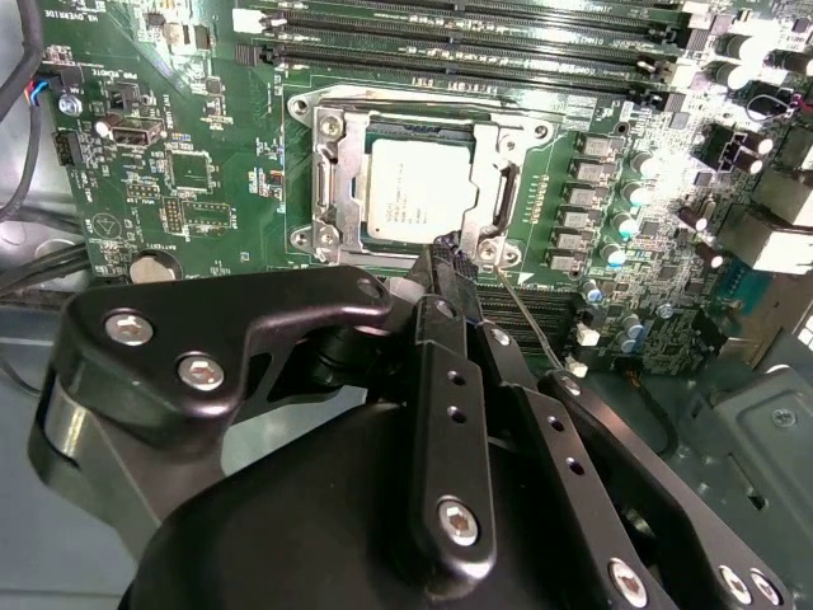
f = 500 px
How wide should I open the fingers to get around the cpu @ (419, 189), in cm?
The cpu @ (419, 189) is roughly 4.4cm across.
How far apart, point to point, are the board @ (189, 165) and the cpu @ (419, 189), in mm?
The Euclidean distance from the board @ (189, 165) to the cpu @ (419, 189) measures 94mm.
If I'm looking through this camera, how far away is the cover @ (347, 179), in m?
The cover @ (347, 179) sits 0.200m from the camera.
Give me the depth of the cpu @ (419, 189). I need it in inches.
From the lens, the cpu @ (419, 189) is about 7.9in away.
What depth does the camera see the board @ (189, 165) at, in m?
Along the camera's viewing axis, the board @ (189, 165) is 0.204m out.
